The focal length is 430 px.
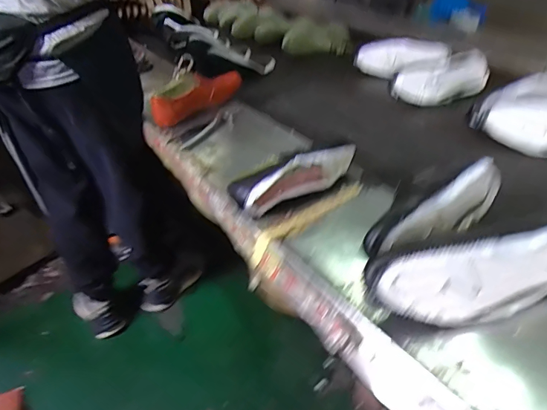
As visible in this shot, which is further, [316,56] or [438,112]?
[316,56]

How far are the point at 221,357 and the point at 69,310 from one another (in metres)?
0.497

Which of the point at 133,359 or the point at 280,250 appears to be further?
the point at 133,359

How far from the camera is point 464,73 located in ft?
3.472

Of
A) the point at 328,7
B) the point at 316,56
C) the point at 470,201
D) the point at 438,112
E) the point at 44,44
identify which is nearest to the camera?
the point at 470,201

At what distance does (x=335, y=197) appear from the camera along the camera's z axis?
0.728 metres

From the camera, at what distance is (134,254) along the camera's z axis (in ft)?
4.264

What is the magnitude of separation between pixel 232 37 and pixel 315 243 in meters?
1.153

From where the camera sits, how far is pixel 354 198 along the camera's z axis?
0.727 metres

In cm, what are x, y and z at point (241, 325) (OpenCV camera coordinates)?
(-9.9, 37.8, 134.4)

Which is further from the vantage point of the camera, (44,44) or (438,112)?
(438,112)

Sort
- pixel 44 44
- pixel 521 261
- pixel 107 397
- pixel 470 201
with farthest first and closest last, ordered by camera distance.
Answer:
pixel 107 397 > pixel 44 44 > pixel 470 201 > pixel 521 261

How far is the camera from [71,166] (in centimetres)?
98.5

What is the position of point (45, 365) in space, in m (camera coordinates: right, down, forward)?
(-0.684, 0.481, 1.290)

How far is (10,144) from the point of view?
1009 millimetres

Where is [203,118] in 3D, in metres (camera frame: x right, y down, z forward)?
(-0.169, -0.208, 1.031)

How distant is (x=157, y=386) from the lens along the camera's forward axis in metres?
1.288

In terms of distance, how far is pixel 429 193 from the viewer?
55.1 cm

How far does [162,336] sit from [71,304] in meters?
0.294

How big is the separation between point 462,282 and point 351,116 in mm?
633

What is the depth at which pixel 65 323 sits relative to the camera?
4.336 ft

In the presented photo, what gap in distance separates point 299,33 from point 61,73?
79.2cm

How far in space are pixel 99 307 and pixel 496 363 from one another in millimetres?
1154
